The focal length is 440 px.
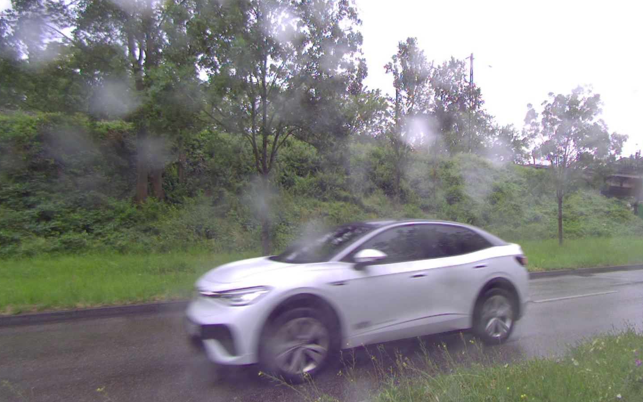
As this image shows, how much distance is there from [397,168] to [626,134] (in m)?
10.8

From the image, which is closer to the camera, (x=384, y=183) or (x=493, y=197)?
(x=384, y=183)

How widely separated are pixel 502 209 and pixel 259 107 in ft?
58.4

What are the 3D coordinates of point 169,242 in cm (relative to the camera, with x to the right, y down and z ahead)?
(-502, 133, 1513)

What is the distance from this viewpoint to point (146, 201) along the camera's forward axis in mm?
17465

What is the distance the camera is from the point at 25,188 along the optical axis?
1688cm

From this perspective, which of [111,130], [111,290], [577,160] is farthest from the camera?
[111,130]

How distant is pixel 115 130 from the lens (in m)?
20.7

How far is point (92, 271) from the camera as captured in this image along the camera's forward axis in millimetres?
10926

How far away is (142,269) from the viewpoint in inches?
455

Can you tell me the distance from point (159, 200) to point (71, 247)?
4.63m

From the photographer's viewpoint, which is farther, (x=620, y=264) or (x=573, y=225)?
(x=573, y=225)

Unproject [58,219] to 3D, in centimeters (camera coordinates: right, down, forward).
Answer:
(-836, 58, 1484)

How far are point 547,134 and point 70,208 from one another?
21.3 meters

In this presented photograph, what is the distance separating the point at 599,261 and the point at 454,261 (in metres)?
12.6

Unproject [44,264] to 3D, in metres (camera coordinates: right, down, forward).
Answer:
(-7.08, 1.57, 11.93)

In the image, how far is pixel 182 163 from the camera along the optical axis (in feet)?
64.3

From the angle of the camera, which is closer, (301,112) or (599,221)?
(301,112)

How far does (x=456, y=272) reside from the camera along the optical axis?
5234 mm

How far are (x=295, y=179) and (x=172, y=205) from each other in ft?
20.7

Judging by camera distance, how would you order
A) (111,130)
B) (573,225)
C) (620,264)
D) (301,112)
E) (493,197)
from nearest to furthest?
(301,112) → (620,264) → (111,130) → (573,225) → (493,197)

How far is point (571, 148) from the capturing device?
18670 millimetres

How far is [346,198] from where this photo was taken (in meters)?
22.0
